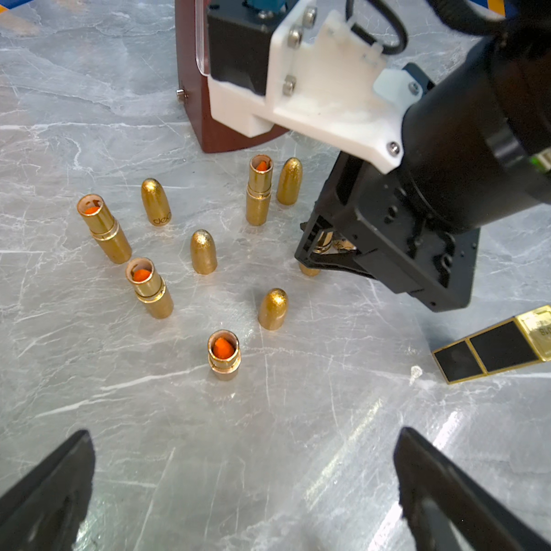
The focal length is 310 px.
The bullet-shaped gold cap at x=156, y=205 lies at roughly 24.0 centimetres from the camera.
Aligning the TCP with the bullet-shaped gold cap at x=156, y=205 requires a shift to the left.
The end-effector-frame vertical offset from the gripper line to the bullet-shaped gold cap at x=156, y=205 comes out to 2.1 centimetres up.
